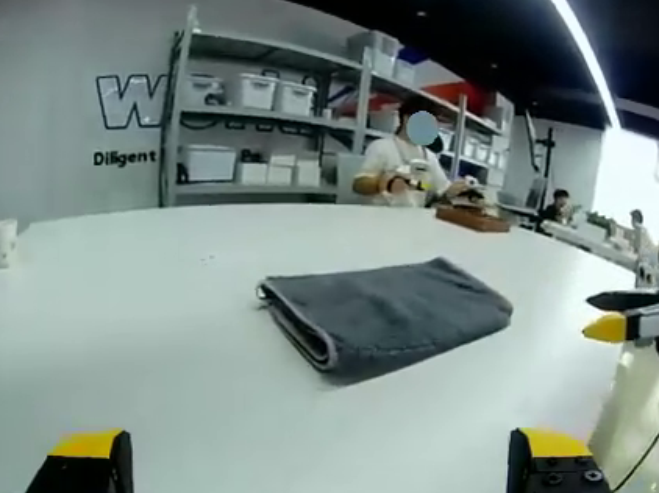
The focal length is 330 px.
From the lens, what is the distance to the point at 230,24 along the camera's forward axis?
237.9 cm

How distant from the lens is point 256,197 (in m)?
2.975

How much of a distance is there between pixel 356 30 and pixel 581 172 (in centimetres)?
466.0

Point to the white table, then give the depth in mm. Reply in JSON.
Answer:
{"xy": [169, 384], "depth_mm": 243}

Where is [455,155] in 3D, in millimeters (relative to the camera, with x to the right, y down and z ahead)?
(1479, -1110, 3626)

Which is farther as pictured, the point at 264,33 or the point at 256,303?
the point at 264,33

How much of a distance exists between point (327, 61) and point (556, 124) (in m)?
5.191

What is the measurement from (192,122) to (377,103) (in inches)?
79.97

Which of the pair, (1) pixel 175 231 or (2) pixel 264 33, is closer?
(1) pixel 175 231

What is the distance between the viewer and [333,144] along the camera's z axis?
3.346 meters

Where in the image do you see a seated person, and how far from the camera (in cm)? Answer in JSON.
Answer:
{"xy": [403, 166], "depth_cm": 175.4}

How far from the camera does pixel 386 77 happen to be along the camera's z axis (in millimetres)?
2774

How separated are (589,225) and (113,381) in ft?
12.496

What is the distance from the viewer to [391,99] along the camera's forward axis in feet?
11.574

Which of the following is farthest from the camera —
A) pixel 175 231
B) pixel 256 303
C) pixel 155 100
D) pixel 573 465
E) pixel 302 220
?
pixel 155 100

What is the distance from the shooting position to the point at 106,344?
10.97 inches

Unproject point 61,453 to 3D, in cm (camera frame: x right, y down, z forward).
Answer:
(-8.6, 6.2, 6.3)

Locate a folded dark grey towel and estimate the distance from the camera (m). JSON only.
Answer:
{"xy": [380, 317], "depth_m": 0.356}

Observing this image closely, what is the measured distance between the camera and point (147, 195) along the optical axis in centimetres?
240.0

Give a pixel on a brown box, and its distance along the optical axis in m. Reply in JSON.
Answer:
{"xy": [475, 222], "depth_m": 1.327}

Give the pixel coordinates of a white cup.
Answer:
[3,242]

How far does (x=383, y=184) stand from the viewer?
1.688 metres
